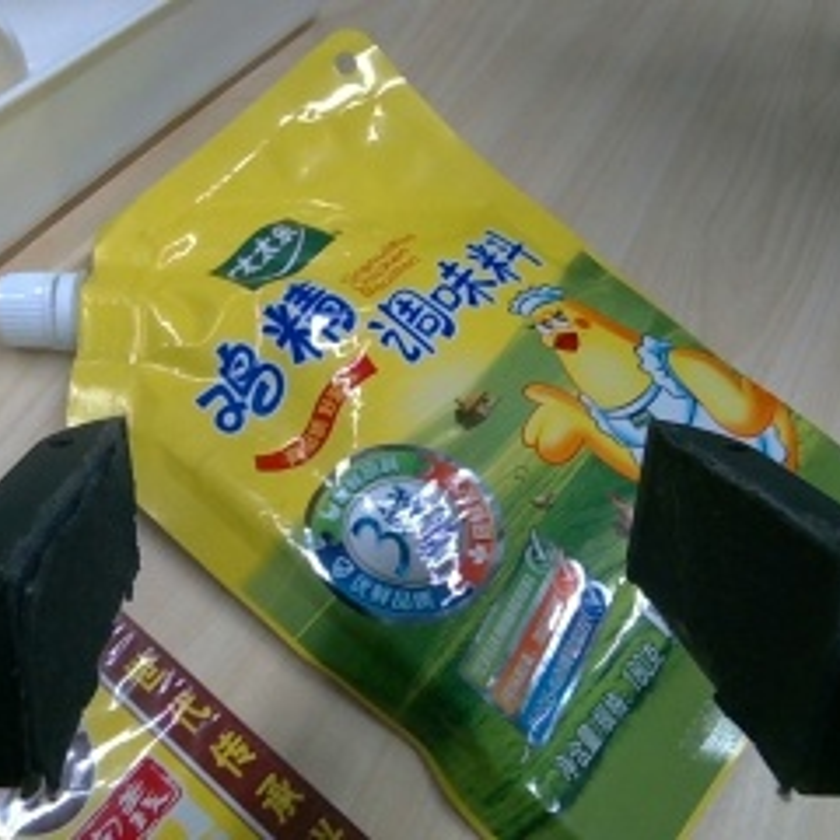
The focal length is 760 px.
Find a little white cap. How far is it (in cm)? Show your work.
Pixel: (33, 313)
Opposite edges: (32, 349), (38, 272)
Apparent size = √((38 − 32)² + (349 − 272)²) = 77 px
True size ≈ 2.0 cm
Distance = focal length × true size ÷ apparent size = 760 × 2.0 ÷ 77 = 19.7 cm
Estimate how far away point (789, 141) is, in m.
0.289
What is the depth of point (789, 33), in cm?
33.3
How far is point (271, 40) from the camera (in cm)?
28.4
